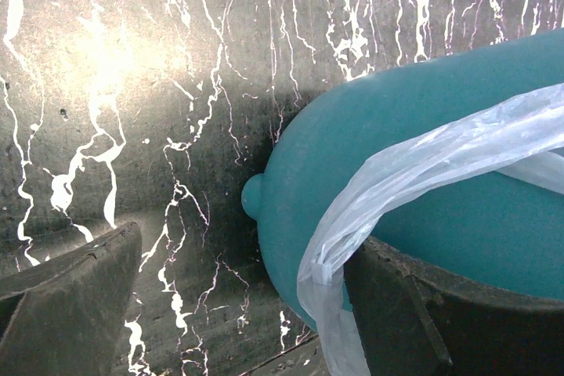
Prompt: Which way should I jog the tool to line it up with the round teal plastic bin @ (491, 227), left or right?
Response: Right.

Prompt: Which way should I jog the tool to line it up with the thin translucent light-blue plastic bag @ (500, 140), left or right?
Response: Right.

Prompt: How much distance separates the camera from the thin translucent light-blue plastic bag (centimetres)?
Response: Approx. 10.2 centimetres.

